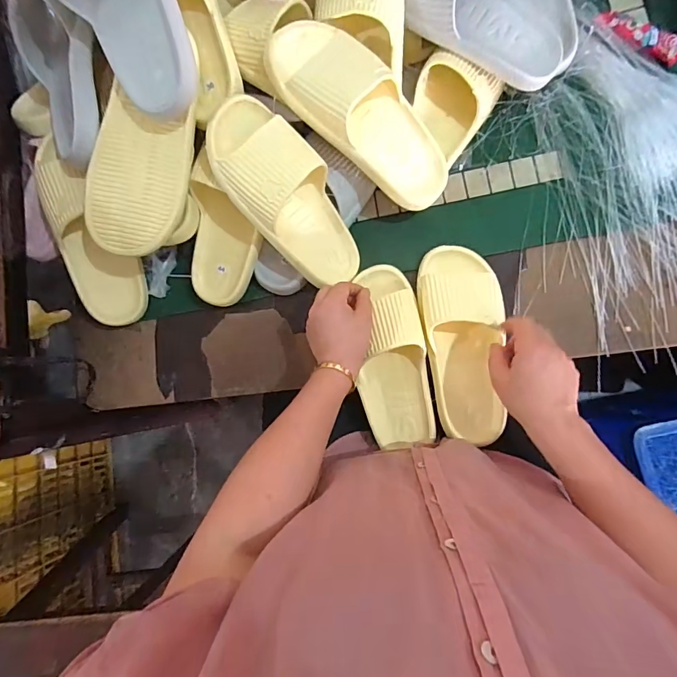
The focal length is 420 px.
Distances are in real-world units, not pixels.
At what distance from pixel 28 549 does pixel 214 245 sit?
31.66 inches

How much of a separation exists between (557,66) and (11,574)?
1247 mm

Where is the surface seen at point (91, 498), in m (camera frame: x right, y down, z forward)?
(-0.631, 0.408, 1.081)

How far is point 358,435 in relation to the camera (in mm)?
581

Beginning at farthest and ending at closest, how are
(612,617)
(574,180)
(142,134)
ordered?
(574,180) → (142,134) → (612,617)

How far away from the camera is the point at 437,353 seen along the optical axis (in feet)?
1.738

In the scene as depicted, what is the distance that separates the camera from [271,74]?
480 millimetres

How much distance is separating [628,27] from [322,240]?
0.479 m

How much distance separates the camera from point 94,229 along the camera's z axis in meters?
0.498

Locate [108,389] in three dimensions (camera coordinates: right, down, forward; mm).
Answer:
(-335, 74, 616)

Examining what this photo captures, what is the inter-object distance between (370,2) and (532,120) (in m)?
0.253

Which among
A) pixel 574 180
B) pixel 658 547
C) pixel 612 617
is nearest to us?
pixel 612 617

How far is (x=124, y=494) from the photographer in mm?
1150

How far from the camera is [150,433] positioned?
1.195 meters

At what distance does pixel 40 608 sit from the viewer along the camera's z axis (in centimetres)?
78.3

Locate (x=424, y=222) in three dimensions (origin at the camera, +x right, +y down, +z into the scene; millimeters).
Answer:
(117, -159, 579)

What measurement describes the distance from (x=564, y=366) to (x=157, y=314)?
53.3 centimetres

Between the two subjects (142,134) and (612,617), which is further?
(142,134)

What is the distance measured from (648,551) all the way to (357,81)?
1.786 ft

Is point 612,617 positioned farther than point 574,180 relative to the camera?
No

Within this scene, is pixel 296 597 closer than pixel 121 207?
Yes

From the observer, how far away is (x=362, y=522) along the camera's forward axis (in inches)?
13.33

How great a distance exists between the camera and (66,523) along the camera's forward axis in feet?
3.258
